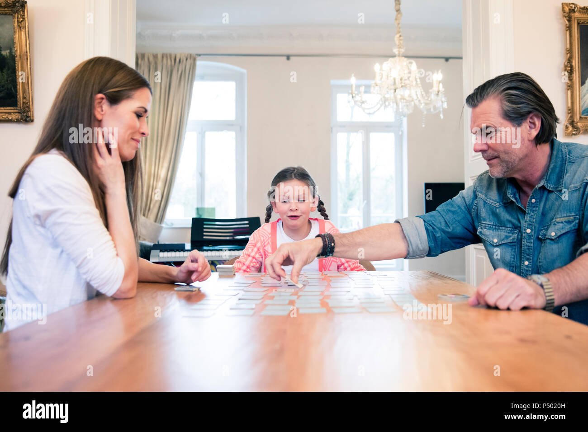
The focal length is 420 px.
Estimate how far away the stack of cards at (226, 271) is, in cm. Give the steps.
Opposite edges: (216, 271), (235, 269)
True size ≈ 7.1 cm
Apparent size = √((235 - 216)² + (271 - 269)²) = 19 px
Distance from the camera = focal length × true size / apparent size = 420 × 7.1 / 19 = 156.9 cm
